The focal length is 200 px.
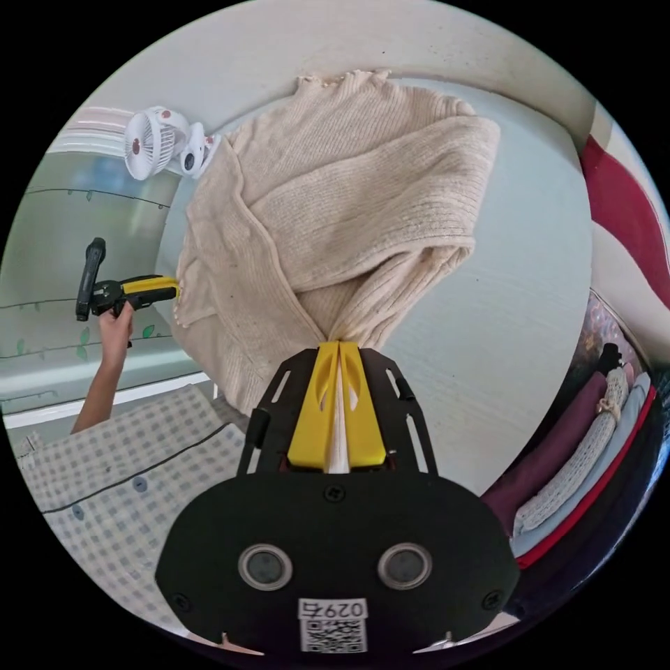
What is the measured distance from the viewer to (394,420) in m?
0.070

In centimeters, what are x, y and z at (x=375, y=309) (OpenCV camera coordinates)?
(2.6, -2.1, 13.3)

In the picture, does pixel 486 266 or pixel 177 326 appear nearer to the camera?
pixel 486 266

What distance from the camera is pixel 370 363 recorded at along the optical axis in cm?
10.0

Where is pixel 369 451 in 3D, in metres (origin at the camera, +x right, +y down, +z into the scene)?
(0.011, 0.038, 0.061)

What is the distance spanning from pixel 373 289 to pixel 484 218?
11.9cm

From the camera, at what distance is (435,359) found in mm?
151

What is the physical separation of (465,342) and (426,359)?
1.41 inches

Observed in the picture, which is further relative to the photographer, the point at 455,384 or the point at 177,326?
the point at 177,326

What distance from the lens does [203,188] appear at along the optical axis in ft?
0.758

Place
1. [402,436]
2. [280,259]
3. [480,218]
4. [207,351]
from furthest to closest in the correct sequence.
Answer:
[207,351]
[280,259]
[480,218]
[402,436]

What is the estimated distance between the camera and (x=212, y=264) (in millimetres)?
227

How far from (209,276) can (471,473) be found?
0.404m

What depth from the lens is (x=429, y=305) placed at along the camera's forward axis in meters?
0.147

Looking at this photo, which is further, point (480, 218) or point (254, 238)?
point (254, 238)

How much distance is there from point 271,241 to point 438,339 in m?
0.179

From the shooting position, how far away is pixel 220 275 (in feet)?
0.737

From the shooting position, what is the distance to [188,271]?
0.888 ft

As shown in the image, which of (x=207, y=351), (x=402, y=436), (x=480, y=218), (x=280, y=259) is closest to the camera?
(x=402, y=436)

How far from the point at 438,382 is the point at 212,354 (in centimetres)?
30.1

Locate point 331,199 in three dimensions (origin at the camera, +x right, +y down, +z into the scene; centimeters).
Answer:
(-0.4, -12.2, 14.6)

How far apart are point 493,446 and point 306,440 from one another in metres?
0.182

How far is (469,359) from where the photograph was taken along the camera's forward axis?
138mm
